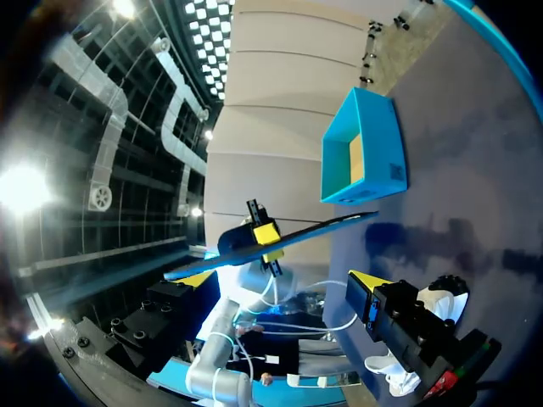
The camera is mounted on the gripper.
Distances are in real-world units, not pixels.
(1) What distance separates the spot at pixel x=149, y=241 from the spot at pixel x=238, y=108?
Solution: Estimated: 4.92 metres.
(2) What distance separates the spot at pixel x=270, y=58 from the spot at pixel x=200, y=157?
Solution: Estimated: 5.31 metres.
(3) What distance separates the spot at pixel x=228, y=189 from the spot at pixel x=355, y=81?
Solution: Estimated: 2.16 metres.
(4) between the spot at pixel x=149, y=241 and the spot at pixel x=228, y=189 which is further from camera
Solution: The more distant is the spot at pixel x=149, y=241.
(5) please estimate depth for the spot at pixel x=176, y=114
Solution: I'd say 4.26 metres.
